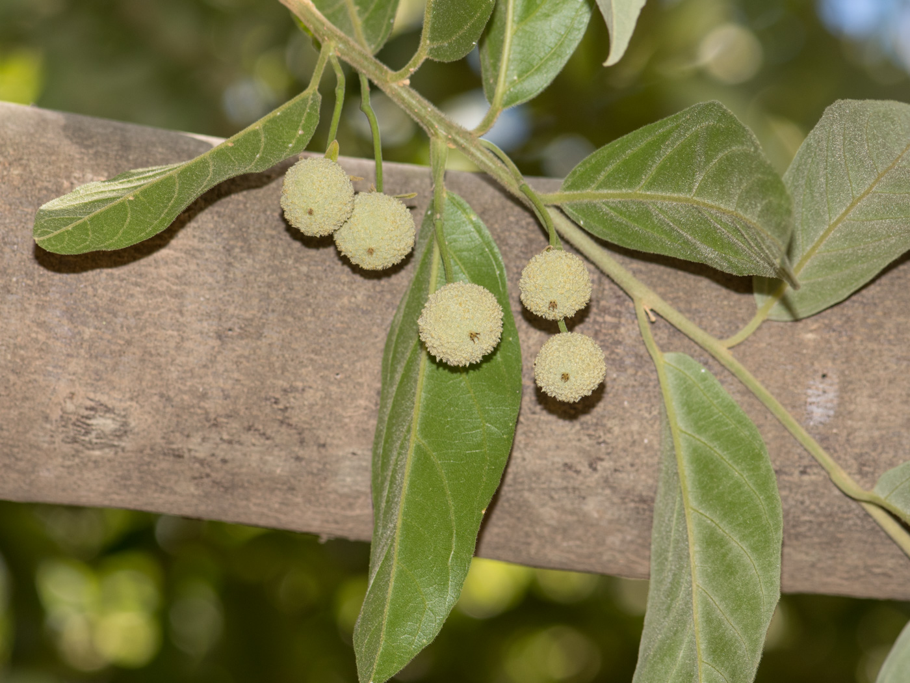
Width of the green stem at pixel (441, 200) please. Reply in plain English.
The green stem at pixel (441, 200): about 2 mm.
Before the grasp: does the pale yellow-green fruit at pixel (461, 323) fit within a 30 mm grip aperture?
Yes.
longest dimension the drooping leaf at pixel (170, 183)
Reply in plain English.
Approximately 50 mm.
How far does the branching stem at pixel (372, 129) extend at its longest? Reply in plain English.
21 mm, roughly.
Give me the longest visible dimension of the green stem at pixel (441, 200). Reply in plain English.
Approximately 26 mm.
